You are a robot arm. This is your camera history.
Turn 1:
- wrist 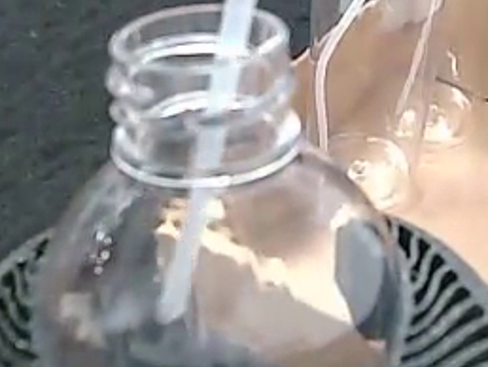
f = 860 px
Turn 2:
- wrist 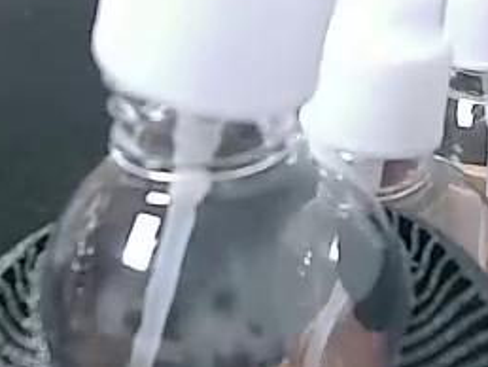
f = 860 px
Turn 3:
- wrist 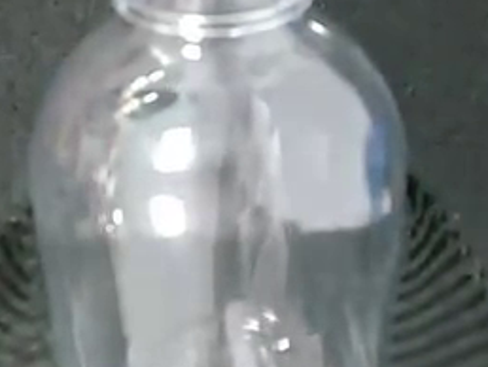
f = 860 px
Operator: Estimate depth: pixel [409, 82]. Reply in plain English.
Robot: By my estimate, pixel [409, 82] is 7.2 inches from the camera.
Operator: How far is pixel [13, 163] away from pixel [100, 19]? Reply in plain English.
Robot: The 3D distance between pixel [13, 163] and pixel [100, 19] comes to 1.4 inches.
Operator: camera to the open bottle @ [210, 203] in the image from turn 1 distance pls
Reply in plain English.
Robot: The distance between the camera and the open bottle @ [210, 203] in the image from turn 1 comes out to 3.9 inches.
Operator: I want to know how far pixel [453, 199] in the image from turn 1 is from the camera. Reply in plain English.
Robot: The range from the camera to pixel [453, 199] in the image from turn 1 is 12.0 inches.
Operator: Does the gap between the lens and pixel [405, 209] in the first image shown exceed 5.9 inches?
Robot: yes
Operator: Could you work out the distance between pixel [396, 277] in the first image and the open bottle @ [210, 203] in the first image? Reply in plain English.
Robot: Going straight from pixel [396, 277] in the first image to the open bottle @ [210, 203] in the first image covers 1.0 inches.
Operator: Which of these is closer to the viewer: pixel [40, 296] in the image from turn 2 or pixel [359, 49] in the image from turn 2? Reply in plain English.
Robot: Of the two, pixel [40, 296] in the image from turn 2 and pixel [359, 49] in the image from turn 2, the one nearest the camera is pixel [40, 296] in the image from turn 2.
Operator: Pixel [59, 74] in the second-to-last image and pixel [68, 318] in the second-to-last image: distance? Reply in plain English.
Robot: Between pixel [59, 74] in the second-to-last image and pixel [68, 318] in the second-to-last image, the distance is 12.4 inches.
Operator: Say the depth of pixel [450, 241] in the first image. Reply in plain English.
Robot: Measured from the camera, pixel [450, 241] in the first image is 11.5 inches away.
